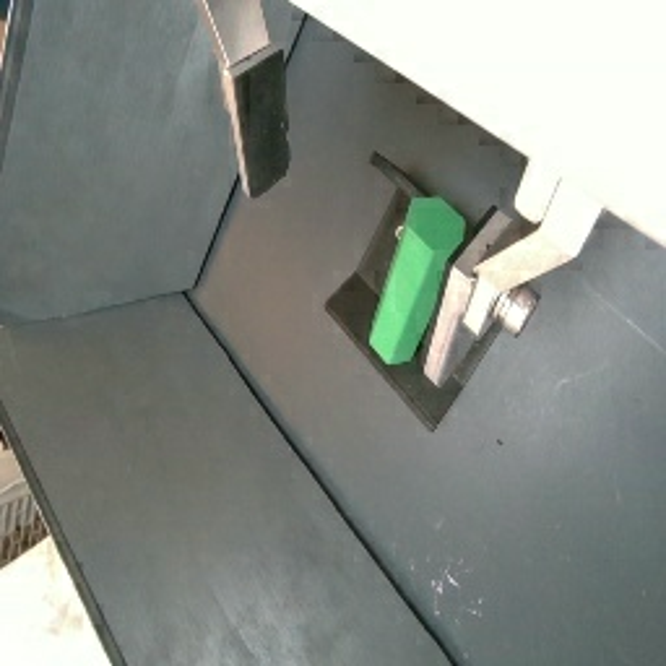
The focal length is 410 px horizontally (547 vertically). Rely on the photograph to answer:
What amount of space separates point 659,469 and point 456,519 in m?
0.145

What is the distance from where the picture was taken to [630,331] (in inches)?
10.93

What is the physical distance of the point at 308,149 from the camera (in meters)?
0.389

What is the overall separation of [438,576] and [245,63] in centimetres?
34.3

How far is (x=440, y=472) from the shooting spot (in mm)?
349

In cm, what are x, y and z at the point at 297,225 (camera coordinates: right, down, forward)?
(-2.7, -8.0, 40.0)

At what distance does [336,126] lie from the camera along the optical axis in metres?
0.372

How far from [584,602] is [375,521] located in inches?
6.63

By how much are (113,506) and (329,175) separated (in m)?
0.314

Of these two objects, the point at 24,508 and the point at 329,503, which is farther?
the point at 24,508

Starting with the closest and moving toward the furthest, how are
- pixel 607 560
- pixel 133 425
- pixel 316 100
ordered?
pixel 607 560
pixel 316 100
pixel 133 425

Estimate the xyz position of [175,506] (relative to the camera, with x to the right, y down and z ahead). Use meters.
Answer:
(-0.145, 0.125, 0.389)

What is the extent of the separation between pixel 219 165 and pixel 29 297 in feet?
0.802

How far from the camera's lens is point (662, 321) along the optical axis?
0.883 feet

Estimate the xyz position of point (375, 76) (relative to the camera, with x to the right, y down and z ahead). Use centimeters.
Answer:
(4.4, -16.7, 35.1)

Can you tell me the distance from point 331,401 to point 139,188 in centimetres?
25.8

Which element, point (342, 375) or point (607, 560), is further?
point (342, 375)

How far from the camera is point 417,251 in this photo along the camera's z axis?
0.254 meters

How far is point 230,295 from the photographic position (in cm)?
44.9

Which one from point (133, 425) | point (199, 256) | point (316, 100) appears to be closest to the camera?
point (316, 100)

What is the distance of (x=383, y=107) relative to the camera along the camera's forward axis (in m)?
0.350

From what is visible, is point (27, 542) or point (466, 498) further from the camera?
point (27, 542)

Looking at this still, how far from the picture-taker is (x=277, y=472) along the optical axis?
404mm
